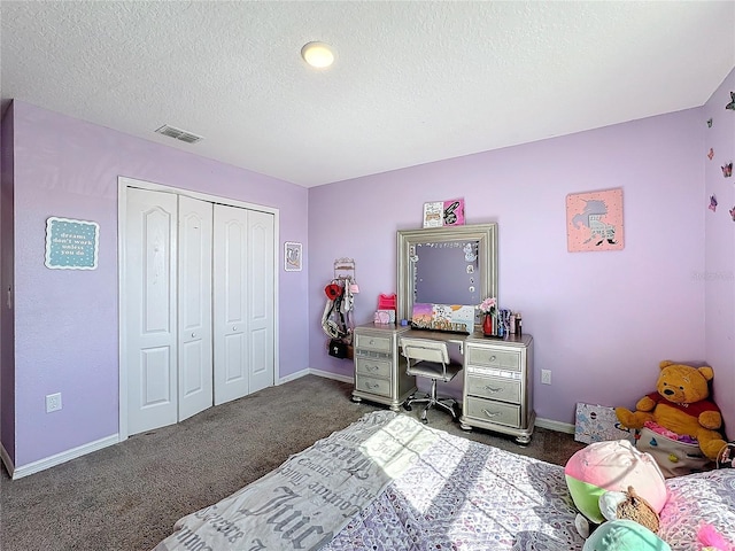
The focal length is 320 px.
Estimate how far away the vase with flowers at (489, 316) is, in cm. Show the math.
Edge pixels: (487, 297), (491, 336)
Actual size ~ 34.9 cm
Size in pixels = sqrt((491 - 487)**2 + (336 - 297)**2) = 39 px
Distance from the camera = focal length * actual size / size in pixels = 320 * 34.9 / 39 = 286.4 cm
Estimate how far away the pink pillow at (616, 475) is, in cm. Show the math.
Edge pixels: (565, 481), (665, 481)
Actual size ~ 34.1 cm
Size in pixels = 665 - 565 = 100 px
Distance from the camera = focal length * actual size / size in pixels = 320 * 34.1 / 100 = 109.1 cm
